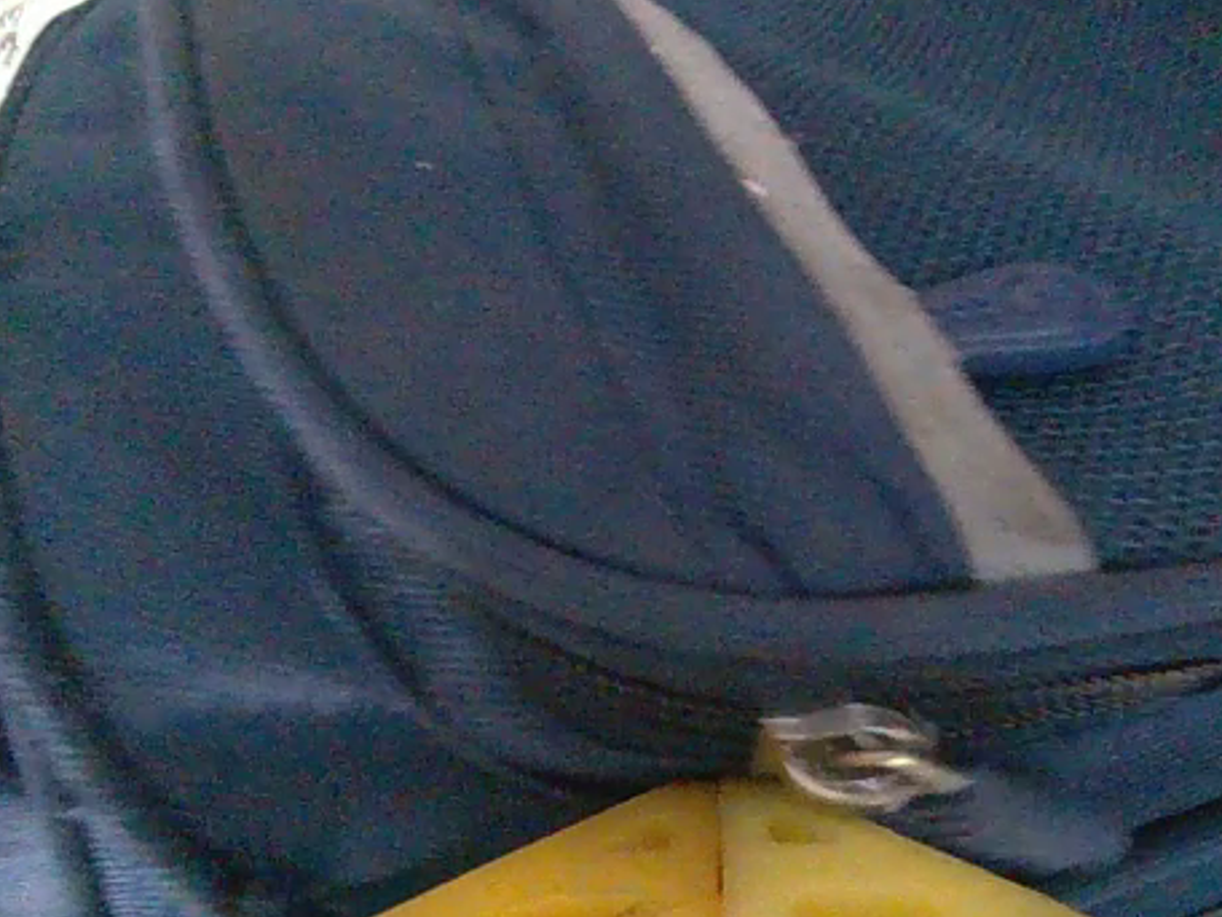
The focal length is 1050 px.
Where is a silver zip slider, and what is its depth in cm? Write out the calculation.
Position in the image: (850, 757)
Endpoints: (759, 757), (933, 757)
Span in the image = 933 - 759 = 174 px
Physical span ≈ 1.4 cm
Depth = focal length × physical span / span in the image = 1050 × 1.4 / 174 = 8.4 cm
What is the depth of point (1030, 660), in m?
0.080
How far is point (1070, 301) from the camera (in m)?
0.096
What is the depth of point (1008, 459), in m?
0.087
